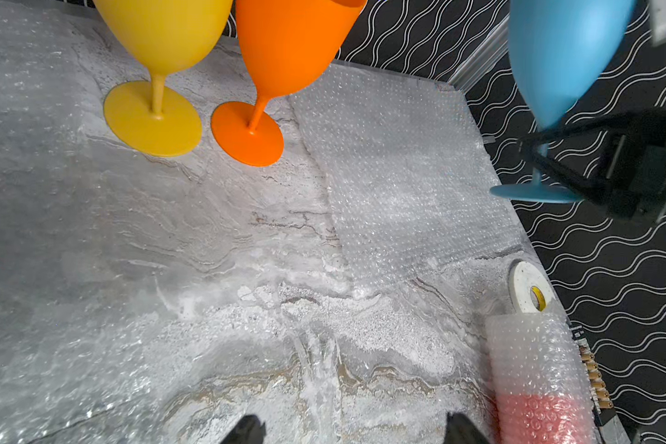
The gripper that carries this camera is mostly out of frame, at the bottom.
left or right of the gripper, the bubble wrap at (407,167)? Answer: Pretty sure it's right.
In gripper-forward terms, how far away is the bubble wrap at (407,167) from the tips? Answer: Estimated 0.41 meters.
